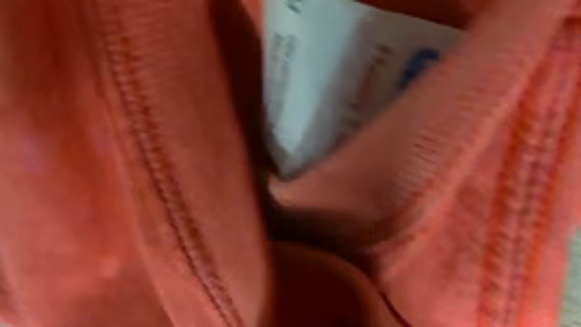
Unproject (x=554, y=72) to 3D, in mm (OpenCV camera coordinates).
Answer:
(41, -14, 109)

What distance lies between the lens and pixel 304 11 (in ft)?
0.393

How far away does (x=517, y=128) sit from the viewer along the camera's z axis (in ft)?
0.372

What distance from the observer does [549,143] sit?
0.370ft

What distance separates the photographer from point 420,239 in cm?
12.6

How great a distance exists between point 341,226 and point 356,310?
0.016 metres

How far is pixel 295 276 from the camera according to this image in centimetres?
13.3

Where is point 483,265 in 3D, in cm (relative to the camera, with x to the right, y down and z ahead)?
(3.4, 1.8, 12.4)

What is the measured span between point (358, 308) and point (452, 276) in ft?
0.060

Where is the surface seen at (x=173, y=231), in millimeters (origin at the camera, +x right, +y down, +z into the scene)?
(-22, 13, 131)

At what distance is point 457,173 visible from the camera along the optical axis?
0.384 ft

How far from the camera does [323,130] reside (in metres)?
0.125

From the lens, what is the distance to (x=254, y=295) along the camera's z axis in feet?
0.431

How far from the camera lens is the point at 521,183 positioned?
0.383 feet
